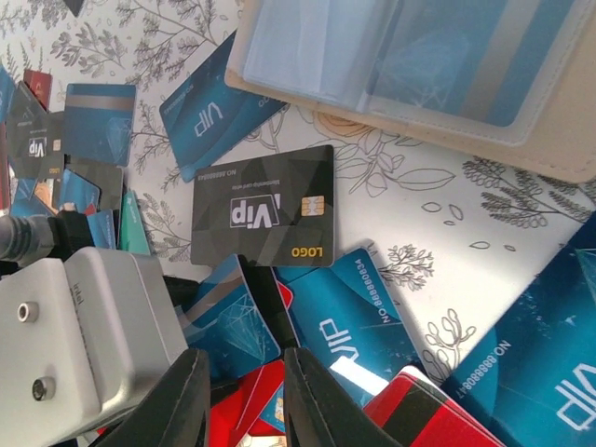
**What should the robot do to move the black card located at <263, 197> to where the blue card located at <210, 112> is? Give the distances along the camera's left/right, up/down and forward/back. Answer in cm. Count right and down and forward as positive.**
-2.8, -4.9, 2.5

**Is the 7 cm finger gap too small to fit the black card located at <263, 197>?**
no

